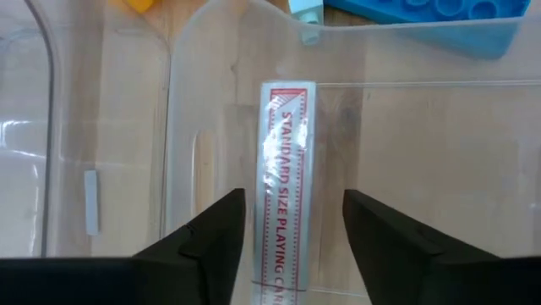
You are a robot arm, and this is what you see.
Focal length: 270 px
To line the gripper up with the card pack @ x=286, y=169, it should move 0.005 metres left and 0.020 metres up.
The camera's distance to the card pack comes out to 0.091 metres.
